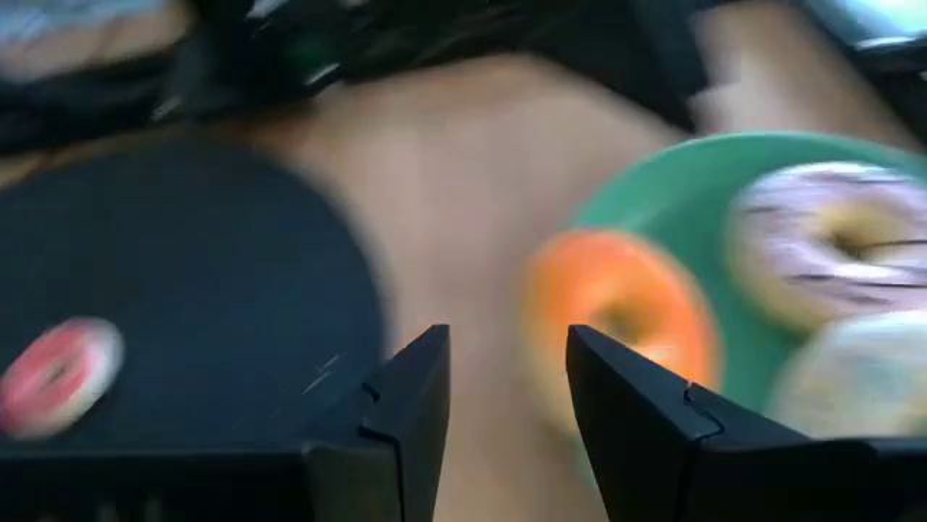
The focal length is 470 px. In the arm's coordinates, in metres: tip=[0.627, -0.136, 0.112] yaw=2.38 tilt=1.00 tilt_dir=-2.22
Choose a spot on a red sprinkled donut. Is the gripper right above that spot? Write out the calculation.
Red sprinkled donut: at (55, 382)
Spot straight below the gripper: (541, 455)
Offset right in the image ≈ -0.224 m
Offset up in the image ≈ 0.034 m
Image right, in the arm's axes = (cos(yaw), sin(yaw)) = (cos(2.38), sin(2.38)) = (-0.724, 0.690)
Image up, in the arm's axes = (-sin(yaw), cos(yaw)) = (-0.690, -0.724)
Move = offset right * image right + offset up * image up = -0.224 * (-0.724, 0.690) + 0.034 * (-0.690, -0.724) = (0.139, -0.179) m
New position = tip + move = (0.627, -0.136) + (0.139, -0.179) = (0.766, -0.315) m
Distance to move = sqrt(0.139^2 + (-0.179)^2) = 0.227 m
Lined up (within 0.02 m)? 0.227 >= 0.02, so no
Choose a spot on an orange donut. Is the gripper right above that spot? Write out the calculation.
Orange donut: at (610, 284)
Spot straight below the gripper: (541, 455)
Offset right in the image ≈ 0.031 m
Offset up in the image ≈ 0.045 m
Image right, in the arm's axes = (cos(yaw), sin(yaw)) = (cos(2.38), sin(2.38)) = (-0.724, 0.690)
Image up, in the arm's axes = (-sin(yaw), cos(yaw)) = (-0.690, -0.724)
Move = offset right * image right + offset up * image up = 0.031 * (-0.724, 0.690) + 0.045 * (-0.690, -0.724) = (-0.053, -0.011) m
New position = tip + move = (0.627, -0.136) + (-0.053, -0.011) = (0.574, -0.147) m
Distance to move = sqrt((-0.053)^2 + (-0.011)^2) = 0.054 m
Lined up (within 0.02 m)? 0.054 >= 0.02, so no
